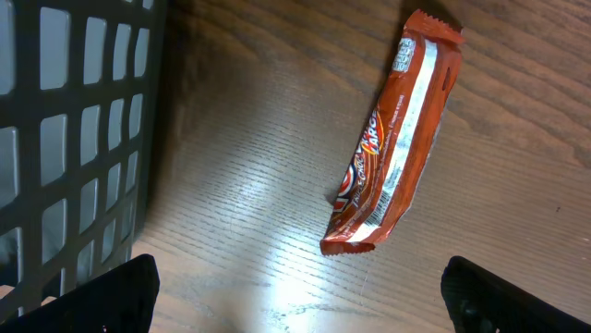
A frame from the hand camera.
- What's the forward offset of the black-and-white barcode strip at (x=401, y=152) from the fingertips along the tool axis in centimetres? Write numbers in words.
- Eleven centimetres
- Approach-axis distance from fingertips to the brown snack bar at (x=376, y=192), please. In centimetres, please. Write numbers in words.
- Eleven centimetres
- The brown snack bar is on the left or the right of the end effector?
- Right
